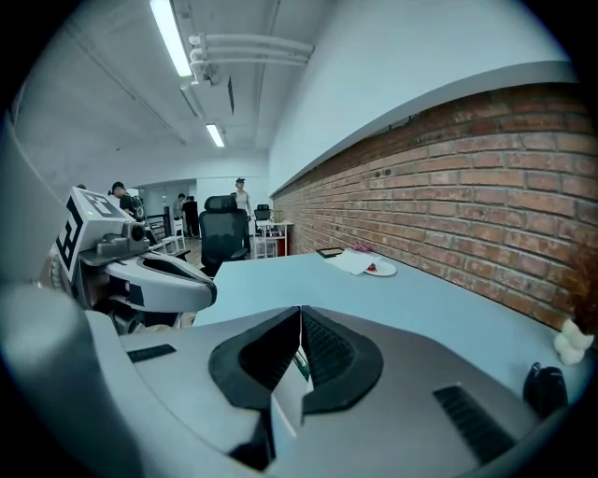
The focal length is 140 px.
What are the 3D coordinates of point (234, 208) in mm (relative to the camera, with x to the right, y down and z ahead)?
(-647, -285, 1298)

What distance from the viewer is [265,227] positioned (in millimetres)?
2358

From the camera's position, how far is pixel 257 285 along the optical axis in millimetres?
438

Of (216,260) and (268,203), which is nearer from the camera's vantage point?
(216,260)

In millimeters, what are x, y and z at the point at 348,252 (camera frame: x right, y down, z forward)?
(250, 79, 719)

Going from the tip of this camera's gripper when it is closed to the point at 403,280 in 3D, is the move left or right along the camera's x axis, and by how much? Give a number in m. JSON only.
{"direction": "right", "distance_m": 0.376}

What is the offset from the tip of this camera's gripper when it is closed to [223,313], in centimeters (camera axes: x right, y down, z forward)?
(-18.2, 13.3, 19.0)

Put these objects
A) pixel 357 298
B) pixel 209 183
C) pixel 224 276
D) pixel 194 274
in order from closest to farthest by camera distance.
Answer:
pixel 194 274, pixel 357 298, pixel 224 276, pixel 209 183

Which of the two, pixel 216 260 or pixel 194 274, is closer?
pixel 194 274

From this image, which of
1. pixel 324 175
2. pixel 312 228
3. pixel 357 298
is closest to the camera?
pixel 357 298

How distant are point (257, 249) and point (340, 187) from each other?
206.7 centimetres

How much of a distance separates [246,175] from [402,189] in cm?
458.9

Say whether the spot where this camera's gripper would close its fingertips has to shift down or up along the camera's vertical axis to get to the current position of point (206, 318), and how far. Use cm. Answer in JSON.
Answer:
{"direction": "down", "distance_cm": 13.9}

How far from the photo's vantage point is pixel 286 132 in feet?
6.436

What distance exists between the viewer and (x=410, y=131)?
447 mm

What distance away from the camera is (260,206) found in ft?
13.164

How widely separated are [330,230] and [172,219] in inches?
208.28

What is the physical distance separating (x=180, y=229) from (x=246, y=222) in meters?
2.760

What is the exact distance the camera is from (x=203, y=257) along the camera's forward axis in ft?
4.065

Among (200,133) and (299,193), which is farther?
(200,133)

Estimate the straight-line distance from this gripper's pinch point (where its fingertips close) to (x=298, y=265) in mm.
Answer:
504

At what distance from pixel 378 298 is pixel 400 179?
1.824ft

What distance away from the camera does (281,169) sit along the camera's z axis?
2392 mm

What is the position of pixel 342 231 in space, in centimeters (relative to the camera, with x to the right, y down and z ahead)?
(32.2, -5.0, 105.9)

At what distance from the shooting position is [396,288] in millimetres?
389

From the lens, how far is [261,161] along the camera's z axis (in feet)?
13.767

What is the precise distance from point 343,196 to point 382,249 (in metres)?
0.505
